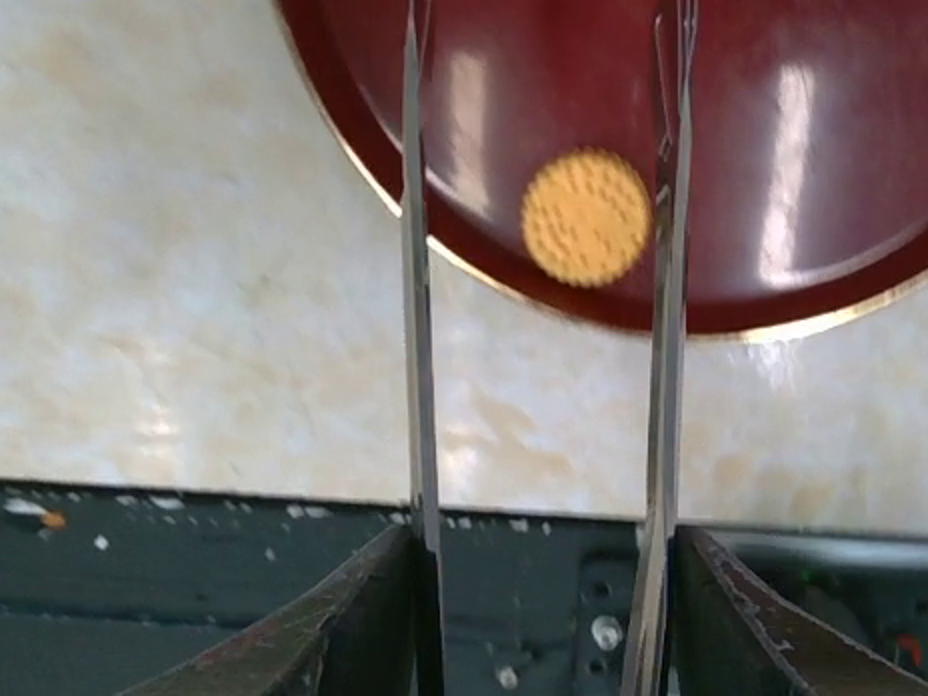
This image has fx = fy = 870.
Is the dark-red tray located at (921, 131) within a radius of 200 millimeters around the gripper fingertips? Reply YES or NO. NO
How far does the TCP still need to travel forward to reach the level of the orange disc located at (585, 217) (millimeters)? No need to be exact. Leave out the unit. 183
How big is the sideways gap from the hand to the orange disc located at (585, 217), and which way (millimeters)? No need to be exact. right: 10
